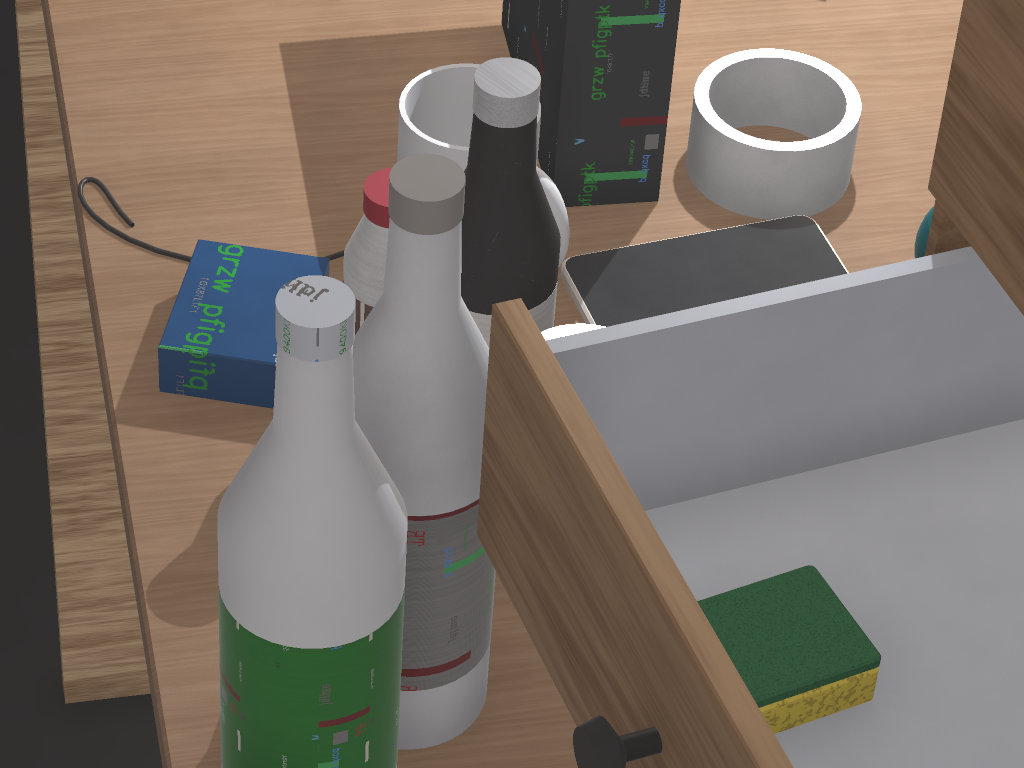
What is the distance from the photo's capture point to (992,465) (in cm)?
130.4

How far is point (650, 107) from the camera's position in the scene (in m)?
1.613

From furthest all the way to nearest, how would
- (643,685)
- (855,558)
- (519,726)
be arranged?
(519,726), (855,558), (643,685)

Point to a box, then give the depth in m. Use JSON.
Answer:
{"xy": [229, 323], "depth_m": 1.520}

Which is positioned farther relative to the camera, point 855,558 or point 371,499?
point 855,558

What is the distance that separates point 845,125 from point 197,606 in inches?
18.34

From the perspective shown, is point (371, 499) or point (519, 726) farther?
point (519, 726)

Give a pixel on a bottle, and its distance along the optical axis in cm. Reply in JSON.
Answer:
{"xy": [311, 563], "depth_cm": 117.6}

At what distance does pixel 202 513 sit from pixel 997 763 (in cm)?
45.2

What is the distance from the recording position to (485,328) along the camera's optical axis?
141.6 cm

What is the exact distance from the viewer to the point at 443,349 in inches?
48.20

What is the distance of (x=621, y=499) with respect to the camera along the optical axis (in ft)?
3.592

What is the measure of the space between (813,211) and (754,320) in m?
0.449

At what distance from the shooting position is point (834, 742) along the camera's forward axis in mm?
1184

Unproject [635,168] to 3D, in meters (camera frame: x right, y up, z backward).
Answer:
(0.067, 0.117, -1.640)

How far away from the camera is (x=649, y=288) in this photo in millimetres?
1594

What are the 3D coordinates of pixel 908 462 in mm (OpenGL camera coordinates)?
(171, -34, -1303)

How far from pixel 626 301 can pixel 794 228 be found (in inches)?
4.49

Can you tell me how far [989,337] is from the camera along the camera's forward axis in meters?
1.281
